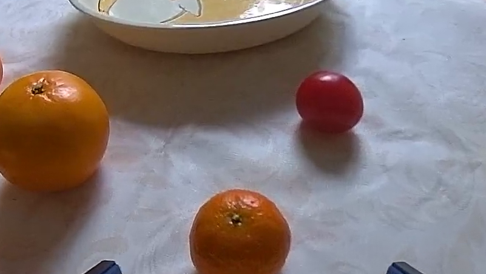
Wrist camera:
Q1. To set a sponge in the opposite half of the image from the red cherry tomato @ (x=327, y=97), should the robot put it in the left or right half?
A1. Left.

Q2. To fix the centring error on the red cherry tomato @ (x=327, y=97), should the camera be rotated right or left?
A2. Right.

